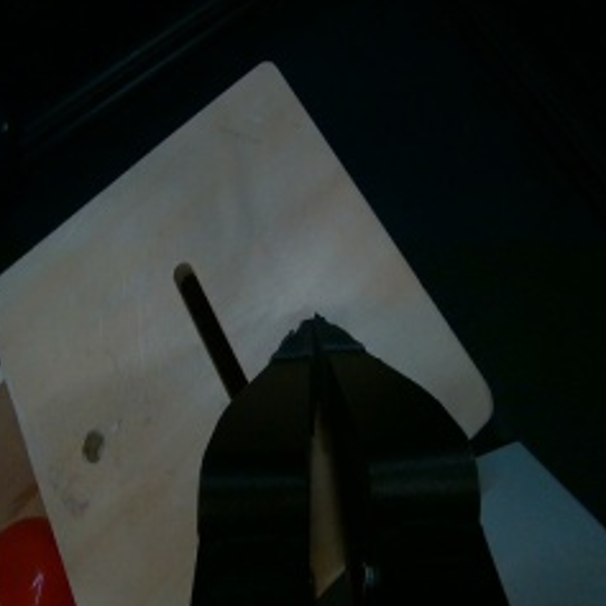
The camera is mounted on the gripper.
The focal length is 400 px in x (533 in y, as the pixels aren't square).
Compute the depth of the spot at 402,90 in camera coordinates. about 0.362 metres
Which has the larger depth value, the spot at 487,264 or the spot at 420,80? the spot at 420,80
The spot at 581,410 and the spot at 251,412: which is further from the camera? the spot at 581,410
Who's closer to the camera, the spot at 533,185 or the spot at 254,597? the spot at 254,597
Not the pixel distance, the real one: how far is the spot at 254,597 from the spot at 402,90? about 0.361 metres
